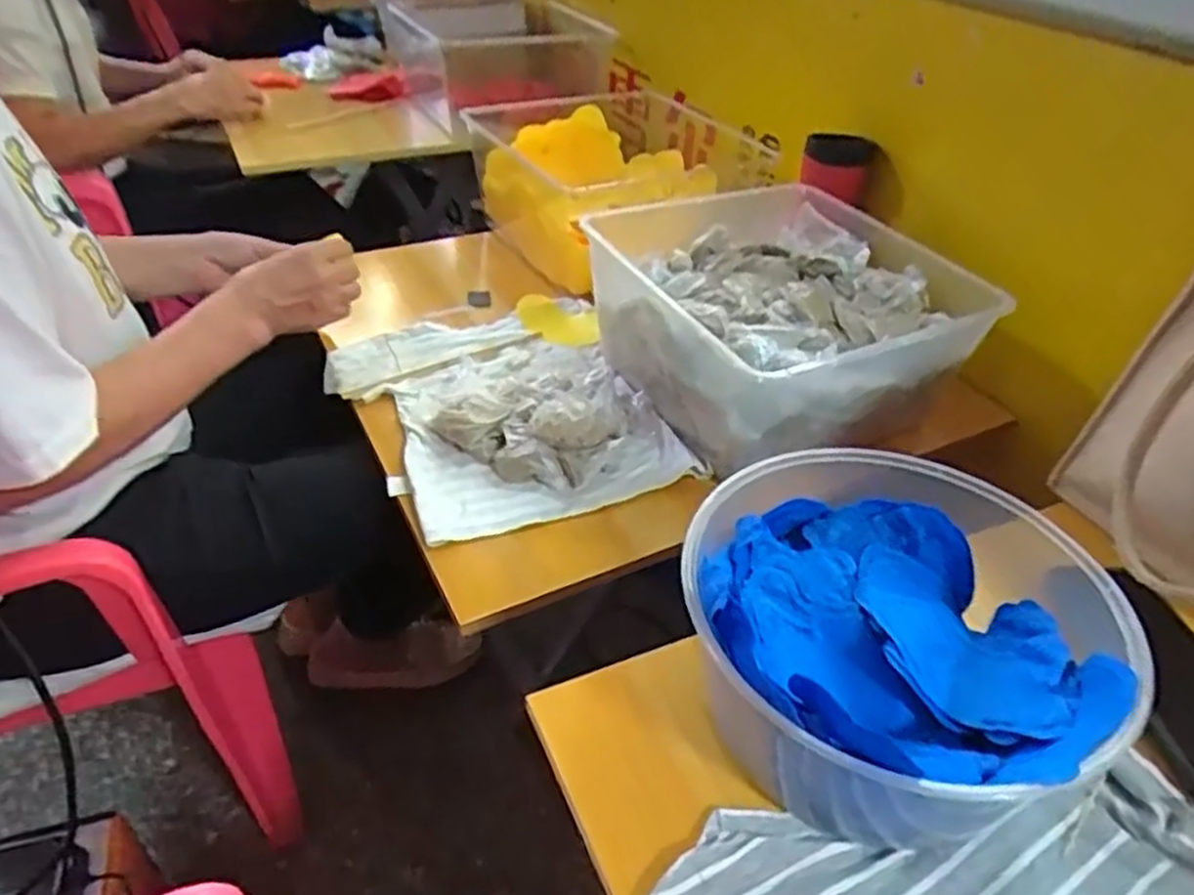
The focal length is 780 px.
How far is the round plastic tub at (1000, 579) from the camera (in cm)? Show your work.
Opposite edges: (700, 646), (1150, 646)
True size ≈ 25.0 cm
Size in the image = 1150 − 700 = 450 px
Distance = focal length × true size / size in the image = 780 × 25.0 / 450 = 43.3 cm
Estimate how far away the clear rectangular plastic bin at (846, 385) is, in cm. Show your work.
Opposite edges: (595, 306), (1014, 306)
True size ≈ 40.7 cm
Size in the image = 1014 − 595 = 419 px
Distance = focal length × true size / size in the image = 780 × 40.7 / 419 = 75.8 cm
